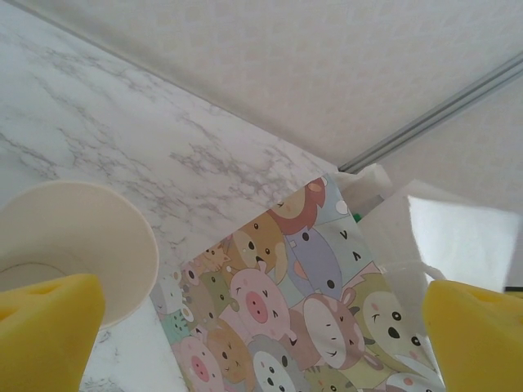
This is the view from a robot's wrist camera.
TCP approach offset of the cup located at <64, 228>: 9.7 cm
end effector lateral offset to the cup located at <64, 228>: 13.0 cm to the left
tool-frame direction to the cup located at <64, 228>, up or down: down
